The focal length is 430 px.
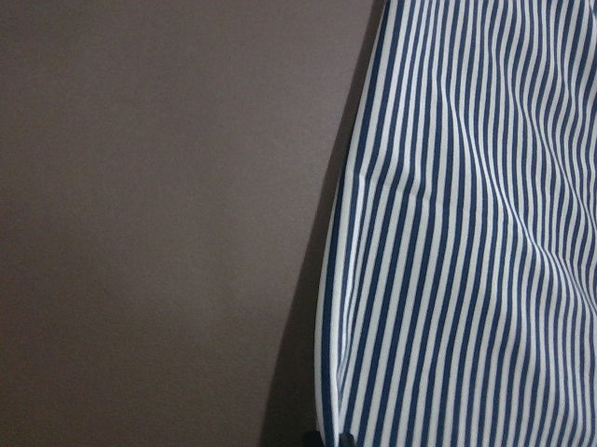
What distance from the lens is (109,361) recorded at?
139 mm

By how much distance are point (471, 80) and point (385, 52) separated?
0.055 metres

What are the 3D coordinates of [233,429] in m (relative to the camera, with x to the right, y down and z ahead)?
(-0.023, 0.071, 0.150)

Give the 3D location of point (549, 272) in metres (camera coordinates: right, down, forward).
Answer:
(0.130, 0.024, 0.224)

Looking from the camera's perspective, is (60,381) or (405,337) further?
(405,337)

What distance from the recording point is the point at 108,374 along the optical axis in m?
0.138

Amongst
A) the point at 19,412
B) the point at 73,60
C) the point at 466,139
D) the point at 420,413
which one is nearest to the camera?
the point at 19,412

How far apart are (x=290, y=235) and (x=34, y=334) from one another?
91 millimetres

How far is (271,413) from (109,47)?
144mm

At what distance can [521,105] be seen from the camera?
238mm

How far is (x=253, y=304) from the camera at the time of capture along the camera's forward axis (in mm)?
159

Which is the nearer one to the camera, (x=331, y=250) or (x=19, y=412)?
(x=19, y=412)

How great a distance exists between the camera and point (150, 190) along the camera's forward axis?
0.500 ft

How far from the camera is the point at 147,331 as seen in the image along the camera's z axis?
0.475 ft

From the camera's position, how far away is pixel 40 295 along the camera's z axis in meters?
0.134

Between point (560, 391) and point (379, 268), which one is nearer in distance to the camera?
point (379, 268)

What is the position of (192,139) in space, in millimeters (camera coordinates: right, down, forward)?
(-39, -32, 161)

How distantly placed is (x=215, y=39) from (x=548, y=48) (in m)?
0.200

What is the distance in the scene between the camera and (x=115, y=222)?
14.6 cm

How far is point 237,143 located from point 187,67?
0.034 metres

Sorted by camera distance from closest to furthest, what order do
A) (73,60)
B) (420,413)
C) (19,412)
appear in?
(19,412)
(73,60)
(420,413)

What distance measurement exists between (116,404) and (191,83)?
11.5cm

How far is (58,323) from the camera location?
0.135m
